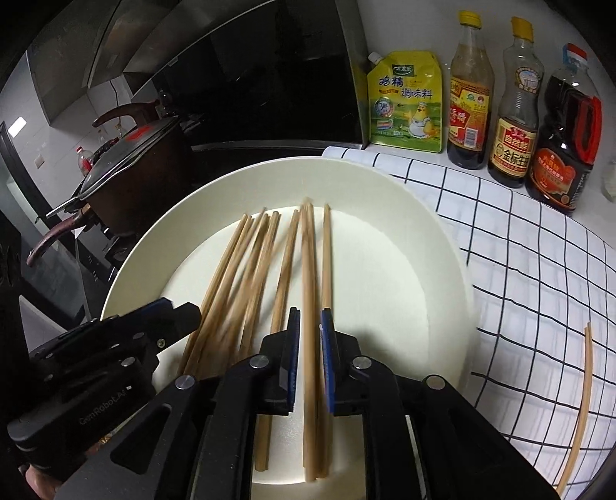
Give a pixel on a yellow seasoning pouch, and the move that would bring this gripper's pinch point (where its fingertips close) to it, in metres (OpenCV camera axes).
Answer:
(404, 103), offset (0.152, -0.292, 0.166)

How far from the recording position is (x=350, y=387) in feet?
0.231

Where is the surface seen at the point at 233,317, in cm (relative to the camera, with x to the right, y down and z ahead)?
(-6.3, 4.6, 18.6)

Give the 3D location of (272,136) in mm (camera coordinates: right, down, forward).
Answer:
(-78, -265, 445)

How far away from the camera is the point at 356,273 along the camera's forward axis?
191 millimetres

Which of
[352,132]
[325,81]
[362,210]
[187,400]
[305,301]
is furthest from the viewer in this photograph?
[352,132]

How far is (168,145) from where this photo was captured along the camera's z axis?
23.4 centimetres

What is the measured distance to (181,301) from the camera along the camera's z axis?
0.705 ft

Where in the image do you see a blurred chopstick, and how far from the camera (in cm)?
(308,269), 19.9 cm

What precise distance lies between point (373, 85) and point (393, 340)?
1.251 feet

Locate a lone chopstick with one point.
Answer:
[583,403]

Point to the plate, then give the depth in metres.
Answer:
[423, 250], 0.155 metres

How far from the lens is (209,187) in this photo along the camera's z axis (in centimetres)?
23.3

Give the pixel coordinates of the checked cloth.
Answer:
[539,250]

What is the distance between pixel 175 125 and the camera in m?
0.238

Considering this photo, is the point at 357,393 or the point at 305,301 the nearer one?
the point at 357,393

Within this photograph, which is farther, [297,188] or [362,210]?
[297,188]

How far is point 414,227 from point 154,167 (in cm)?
28.9

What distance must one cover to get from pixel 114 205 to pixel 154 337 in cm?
22.5

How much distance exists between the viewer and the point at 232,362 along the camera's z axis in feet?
0.533

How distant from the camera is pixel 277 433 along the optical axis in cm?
12.6

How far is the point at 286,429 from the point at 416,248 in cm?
15.9
